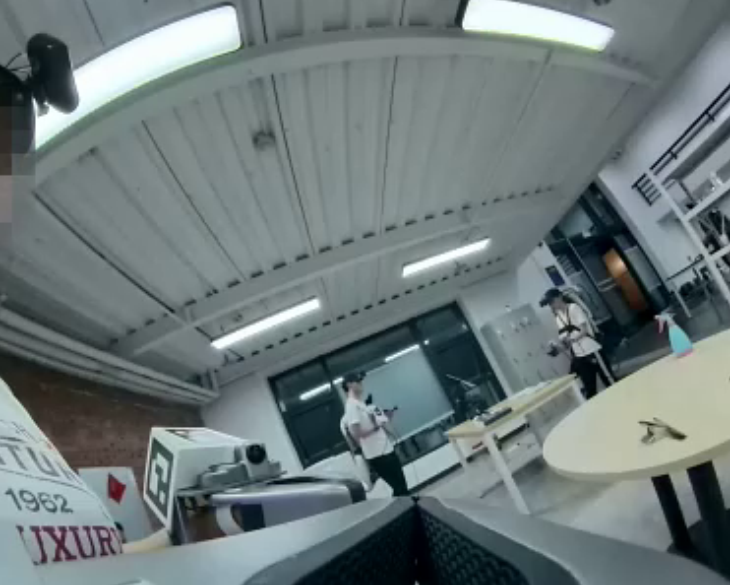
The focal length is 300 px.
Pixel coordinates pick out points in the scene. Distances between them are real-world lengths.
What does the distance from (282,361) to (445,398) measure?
9.005 feet

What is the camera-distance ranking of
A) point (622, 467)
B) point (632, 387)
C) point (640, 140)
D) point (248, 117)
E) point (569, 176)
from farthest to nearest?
point (640, 140) → point (569, 176) → point (248, 117) → point (632, 387) → point (622, 467)

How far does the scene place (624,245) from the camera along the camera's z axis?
15.337 ft

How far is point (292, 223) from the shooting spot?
2669 millimetres

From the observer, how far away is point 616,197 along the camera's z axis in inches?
190.46

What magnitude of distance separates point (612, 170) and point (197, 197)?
757.1cm

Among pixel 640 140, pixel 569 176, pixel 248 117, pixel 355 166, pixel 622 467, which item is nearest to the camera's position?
pixel 622 467

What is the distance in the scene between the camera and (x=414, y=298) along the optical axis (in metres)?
5.011

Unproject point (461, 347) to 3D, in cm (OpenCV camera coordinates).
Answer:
(162.2, 91.7, 476.9)

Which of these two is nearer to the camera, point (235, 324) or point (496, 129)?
point (496, 129)

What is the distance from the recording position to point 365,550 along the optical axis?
66 millimetres

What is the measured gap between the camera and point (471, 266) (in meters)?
4.863

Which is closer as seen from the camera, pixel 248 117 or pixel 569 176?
pixel 248 117

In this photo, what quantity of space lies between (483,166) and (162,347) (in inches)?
162.66

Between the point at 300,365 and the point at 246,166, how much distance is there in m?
3.529

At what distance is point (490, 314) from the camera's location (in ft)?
15.782

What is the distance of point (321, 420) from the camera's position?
4468 mm

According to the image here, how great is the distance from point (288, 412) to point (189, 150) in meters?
3.967

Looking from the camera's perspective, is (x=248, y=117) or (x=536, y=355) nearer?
(x=248, y=117)

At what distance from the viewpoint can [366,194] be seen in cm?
269.6

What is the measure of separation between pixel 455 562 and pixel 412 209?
10.651 ft

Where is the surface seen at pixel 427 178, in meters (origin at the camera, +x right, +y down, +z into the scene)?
(0.573, -1.104, 2.765)

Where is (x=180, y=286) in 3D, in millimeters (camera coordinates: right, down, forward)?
(-1767, -97, 2719)
